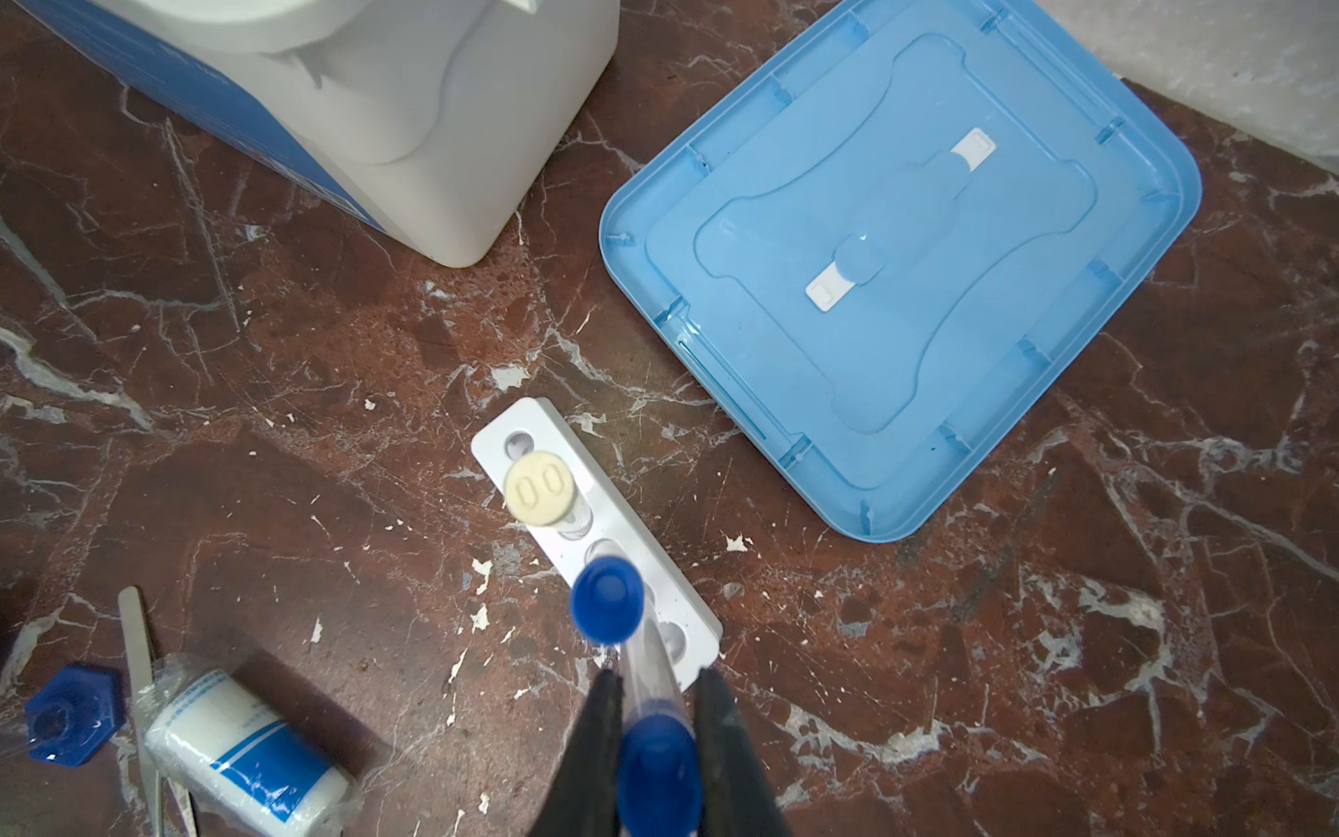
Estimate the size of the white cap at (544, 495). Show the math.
Real size ≈ 1.5 cm
Endpoints: (515, 461), (563, 517)
Apparent size = √((563 - 515)² + (517 - 461)²) = 74 px
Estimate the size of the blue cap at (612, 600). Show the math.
Real size ≈ 1.5 cm
Endpoints: (571, 597), (644, 603)
Apparent size = √((644 - 571)² + (603 - 597)²) = 73 px
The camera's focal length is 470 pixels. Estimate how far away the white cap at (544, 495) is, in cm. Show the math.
Distance from the camera = focal length × real size / apparent size = 470 × 1.5 / 74 = 9.5 cm
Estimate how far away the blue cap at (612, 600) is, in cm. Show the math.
Distance from the camera = focal length × real size / apparent size = 470 × 1.5 / 73 = 9.7 cm
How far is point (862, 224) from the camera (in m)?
0.295
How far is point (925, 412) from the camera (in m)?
0.277
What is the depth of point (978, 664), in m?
0.260
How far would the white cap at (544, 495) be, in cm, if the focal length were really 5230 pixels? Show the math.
Distance from the camera = focal length × real size / apparent size = 5230 × 1.5 / 74 = 106.0 cm
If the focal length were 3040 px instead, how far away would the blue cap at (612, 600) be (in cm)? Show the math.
Distance from the camera = focal length × real size / apparent size = 3040 × 1.5 / 73 = 62.5 cm
